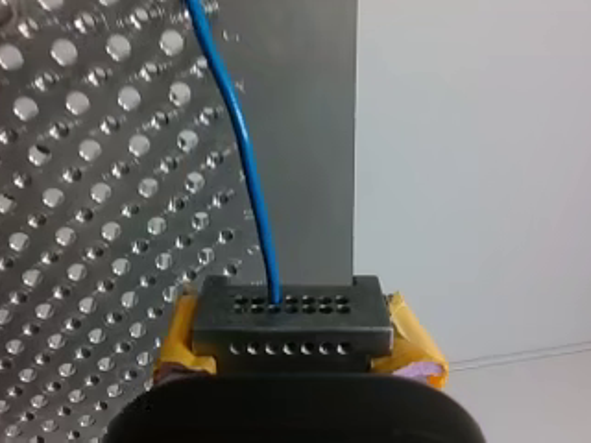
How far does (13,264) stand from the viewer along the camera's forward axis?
0.825ft

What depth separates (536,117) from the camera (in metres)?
0.97

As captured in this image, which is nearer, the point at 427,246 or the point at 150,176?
the point at 150,176

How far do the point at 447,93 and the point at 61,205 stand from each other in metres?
0.76

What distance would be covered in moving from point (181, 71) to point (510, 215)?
3.181ft

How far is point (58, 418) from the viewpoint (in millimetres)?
303

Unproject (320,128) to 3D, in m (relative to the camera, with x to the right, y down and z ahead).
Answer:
(0.011, -0.040, 0.242)

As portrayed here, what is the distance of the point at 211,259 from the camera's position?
0.27 metres

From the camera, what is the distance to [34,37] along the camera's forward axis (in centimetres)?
20.6

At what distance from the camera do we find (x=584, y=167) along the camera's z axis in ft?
3.42

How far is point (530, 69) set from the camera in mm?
914

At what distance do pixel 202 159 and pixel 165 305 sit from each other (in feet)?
0.27

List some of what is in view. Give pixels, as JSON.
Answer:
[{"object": "cable", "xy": [244, 119]}]

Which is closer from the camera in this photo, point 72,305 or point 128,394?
point 72,305

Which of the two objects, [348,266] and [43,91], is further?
[348,266]

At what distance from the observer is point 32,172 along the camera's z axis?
23.1 centimetres

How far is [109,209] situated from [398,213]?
0.83 m

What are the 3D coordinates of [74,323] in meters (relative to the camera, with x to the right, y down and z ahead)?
(-0.111, 0.051, 0.276)
